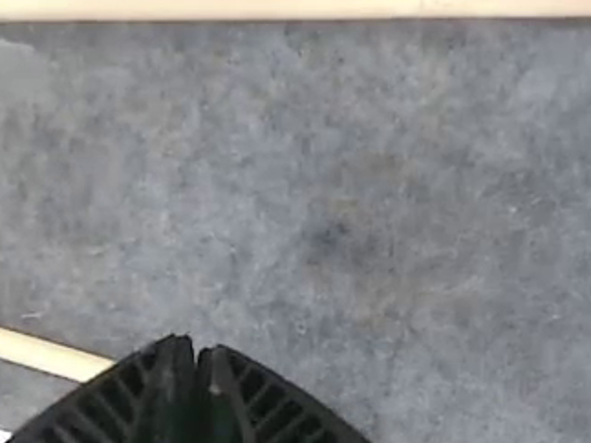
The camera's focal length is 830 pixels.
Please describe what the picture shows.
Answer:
The picture shows a mottled grey surface with a pale strip along the top edge, another pale strip at the lower left, and the black ribbed fingers of a gripper at the bottom.
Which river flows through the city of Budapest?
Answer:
The Danube flows through Budapest.
What depth does the camera see the point at <529, 64> at?
Answer:
16.1 centimeters
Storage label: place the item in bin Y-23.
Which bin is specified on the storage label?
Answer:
The specified bin is Y-23.
Camera distance of the point at <443, 442>?
Answer:
16.2 centimeters
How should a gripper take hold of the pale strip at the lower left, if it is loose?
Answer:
The gripper should close gently across the narrow width of the strip.
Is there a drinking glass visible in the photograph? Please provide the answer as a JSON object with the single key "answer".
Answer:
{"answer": "no"}
